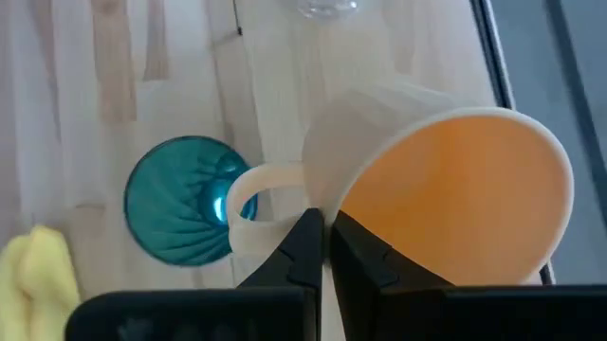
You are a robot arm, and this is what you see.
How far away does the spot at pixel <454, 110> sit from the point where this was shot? The camera is 9.5 cm from the spot at pixel <454, 110>.
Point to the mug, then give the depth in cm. <446, 190>, 15.1 cm
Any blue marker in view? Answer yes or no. no
